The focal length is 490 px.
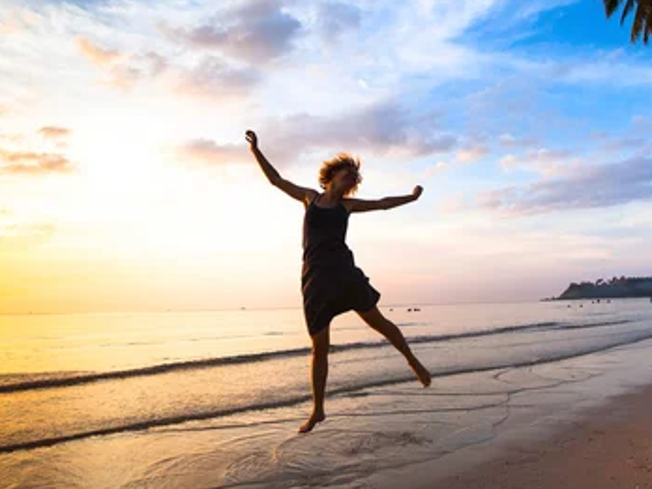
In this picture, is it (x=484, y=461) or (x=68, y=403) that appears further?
(x=68, y=403)

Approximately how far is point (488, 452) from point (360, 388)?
4572 mm

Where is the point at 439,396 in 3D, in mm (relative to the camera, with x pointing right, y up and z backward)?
(1786, -2368, -7574)

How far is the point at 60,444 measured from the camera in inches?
230

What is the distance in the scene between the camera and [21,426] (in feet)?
23.6

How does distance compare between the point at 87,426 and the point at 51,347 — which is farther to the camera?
the point at 51,347

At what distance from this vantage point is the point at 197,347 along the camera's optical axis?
76.0ft

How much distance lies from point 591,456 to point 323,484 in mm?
2253

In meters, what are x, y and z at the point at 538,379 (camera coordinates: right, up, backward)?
(3.99, -2.52, -8.97)

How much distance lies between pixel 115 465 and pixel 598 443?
453 centimetres

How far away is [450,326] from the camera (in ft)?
113

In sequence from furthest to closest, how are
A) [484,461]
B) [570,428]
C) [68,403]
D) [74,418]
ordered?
[68,403]
[74,418]
[570,428]
[484,461]

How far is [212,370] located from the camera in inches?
554

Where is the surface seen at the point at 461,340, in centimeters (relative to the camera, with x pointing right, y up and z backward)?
(597, -417, -2108)

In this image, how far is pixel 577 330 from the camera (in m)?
23.9

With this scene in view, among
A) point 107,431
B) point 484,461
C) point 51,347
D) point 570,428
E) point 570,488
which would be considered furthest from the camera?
point 51,347

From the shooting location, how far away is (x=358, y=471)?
4.12 meters

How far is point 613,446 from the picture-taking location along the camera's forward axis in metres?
4.26

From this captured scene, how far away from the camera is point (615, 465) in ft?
12.0

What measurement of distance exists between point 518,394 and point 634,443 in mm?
3177

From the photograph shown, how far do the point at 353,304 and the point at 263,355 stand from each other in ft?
45.4

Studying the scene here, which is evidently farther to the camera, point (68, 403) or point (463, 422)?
point (68, 403)

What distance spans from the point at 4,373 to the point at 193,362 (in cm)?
509
